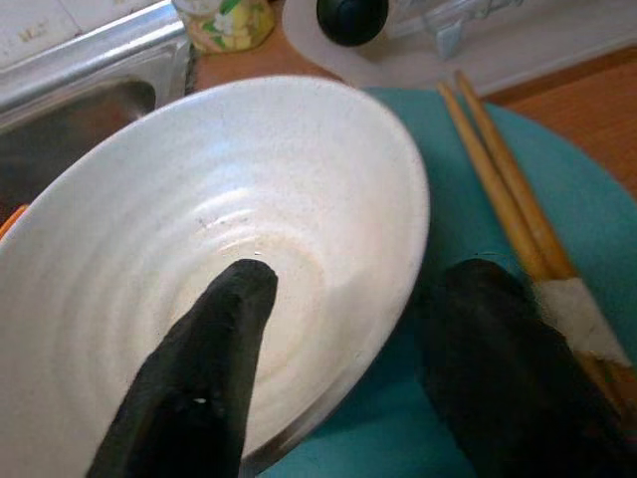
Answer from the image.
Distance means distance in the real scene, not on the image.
The distance separating the spot at pixel <320, 357> and the spot at pixel <527, 224> is roughly 3.2 inches.
Comparing the spot at pixel <527, 224> with the spot at pixel <162, 289>, the object at greater depth is the spot at pixel <162, 289>.
When the spot at pixel <115, 271> and the spot at pixel <59, 20> are compared by camera distance, the farther is the spot at pixel <59, 20>.
The range from the camera to the spot at pixel <210, 212> is 7.5 inches.
The real-world distance between the spot at pixel <210, 212> and the spot at pixel <115, 271> is approximately 1.9 inches.
